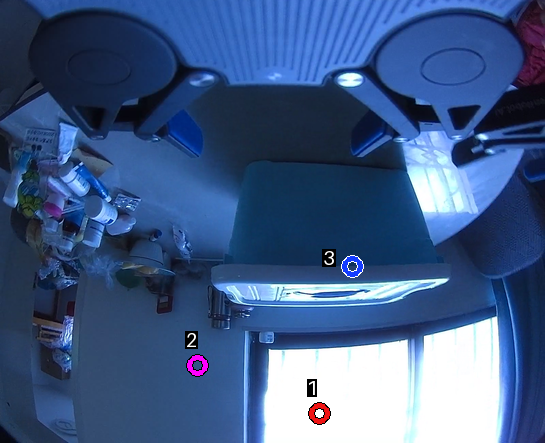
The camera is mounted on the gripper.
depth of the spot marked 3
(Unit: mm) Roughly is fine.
Approximately 265 mm.
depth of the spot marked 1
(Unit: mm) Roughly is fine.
Close to 844 mm.
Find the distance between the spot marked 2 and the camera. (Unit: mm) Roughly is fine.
790 mm from the camera.
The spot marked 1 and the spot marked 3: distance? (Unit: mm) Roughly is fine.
Estimated: 1005 mm.
